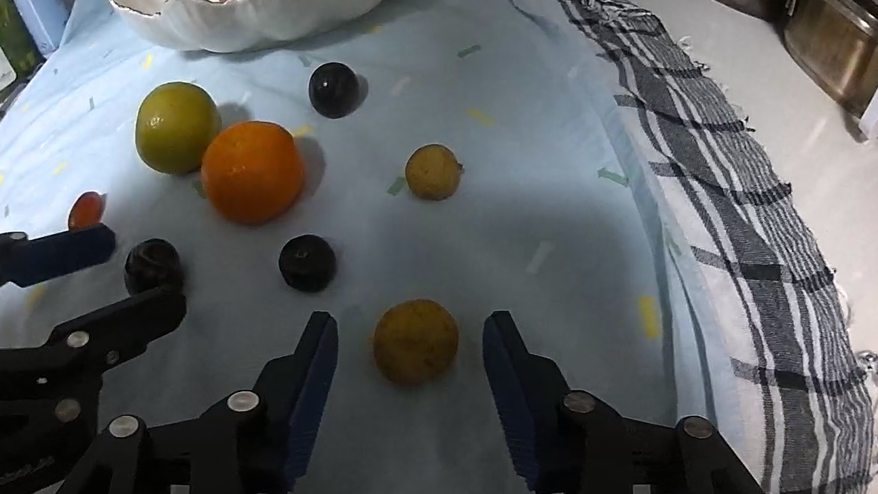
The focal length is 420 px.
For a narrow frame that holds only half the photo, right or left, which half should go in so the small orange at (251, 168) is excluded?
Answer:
right
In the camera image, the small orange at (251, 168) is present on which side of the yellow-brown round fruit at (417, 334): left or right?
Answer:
left
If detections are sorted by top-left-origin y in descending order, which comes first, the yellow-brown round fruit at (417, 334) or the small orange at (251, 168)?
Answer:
the yellow-brown round fruit
